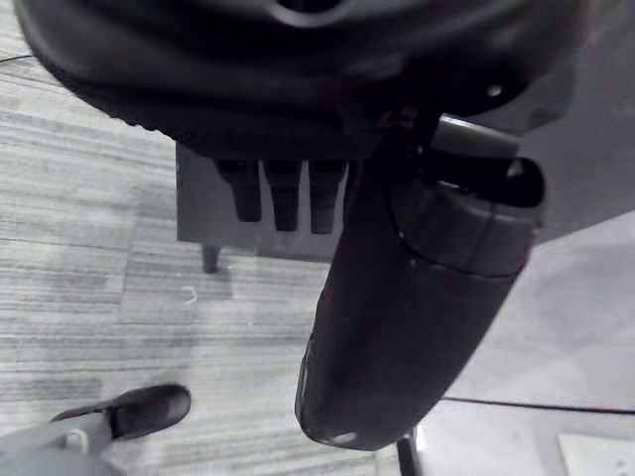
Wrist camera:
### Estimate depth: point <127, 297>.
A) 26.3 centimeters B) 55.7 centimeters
B

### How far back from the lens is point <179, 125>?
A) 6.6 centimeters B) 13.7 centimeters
A

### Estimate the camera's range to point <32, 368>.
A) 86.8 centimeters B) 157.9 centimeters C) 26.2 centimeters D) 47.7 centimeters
D

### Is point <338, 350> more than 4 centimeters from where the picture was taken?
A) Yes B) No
A

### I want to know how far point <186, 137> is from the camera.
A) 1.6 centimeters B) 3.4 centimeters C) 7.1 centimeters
C

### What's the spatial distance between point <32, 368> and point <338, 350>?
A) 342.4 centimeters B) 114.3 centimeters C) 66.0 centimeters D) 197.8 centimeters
C

